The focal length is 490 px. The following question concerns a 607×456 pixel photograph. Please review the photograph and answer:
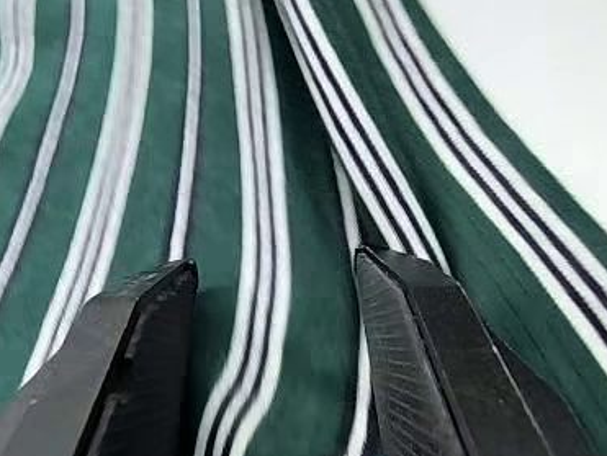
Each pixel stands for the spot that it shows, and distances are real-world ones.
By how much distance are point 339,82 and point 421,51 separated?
2.1 cm

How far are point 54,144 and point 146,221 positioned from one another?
3.5 centimetres

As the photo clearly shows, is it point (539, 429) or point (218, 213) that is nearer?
point (539, 429)

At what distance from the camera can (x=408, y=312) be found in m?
0.07

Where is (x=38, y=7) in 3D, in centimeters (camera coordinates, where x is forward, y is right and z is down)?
(14.0, -7.7, -6.4)

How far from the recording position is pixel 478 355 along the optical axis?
0.07 m

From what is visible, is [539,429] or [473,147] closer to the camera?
[539,429]

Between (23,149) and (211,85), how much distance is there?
5.0 centimetres

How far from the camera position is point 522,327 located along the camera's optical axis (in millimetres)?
91

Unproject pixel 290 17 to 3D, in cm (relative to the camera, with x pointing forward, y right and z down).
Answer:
(13.0, -0.4, -5.4)

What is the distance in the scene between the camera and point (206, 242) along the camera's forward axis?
10.6cm

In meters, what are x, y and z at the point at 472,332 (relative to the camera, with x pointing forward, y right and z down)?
(0.068, 0.022, 0.014)

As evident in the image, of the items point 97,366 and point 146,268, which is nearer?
point 97,366

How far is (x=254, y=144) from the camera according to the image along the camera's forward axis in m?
0.12

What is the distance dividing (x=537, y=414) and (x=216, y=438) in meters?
0.05

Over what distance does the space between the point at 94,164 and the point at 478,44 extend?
3.96 inches

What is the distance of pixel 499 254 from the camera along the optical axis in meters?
0.10

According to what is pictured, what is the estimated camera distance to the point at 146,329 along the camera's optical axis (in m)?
0.07

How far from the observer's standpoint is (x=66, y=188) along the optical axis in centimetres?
11.4

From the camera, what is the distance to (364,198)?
0.11 meters

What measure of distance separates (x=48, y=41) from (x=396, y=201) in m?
0.11
